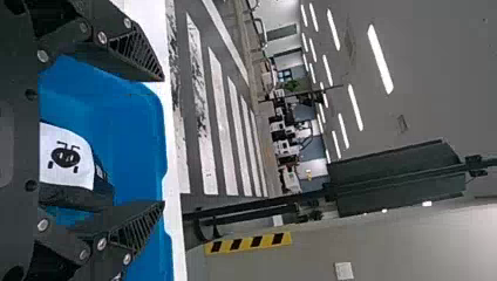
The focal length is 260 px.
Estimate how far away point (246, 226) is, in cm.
380.9
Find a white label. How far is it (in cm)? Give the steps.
Location: (66, 155)
Endpoints: (67, 130), (67, 185)
Size in the image = 185 − 130 = 55 px
True size ≈ 5.6 cm
Distance = focal length × true size / size in the image = 260 × 5.6 / 55 = 26.5 cm
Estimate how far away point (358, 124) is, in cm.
651.5
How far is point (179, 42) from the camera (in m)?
2.75
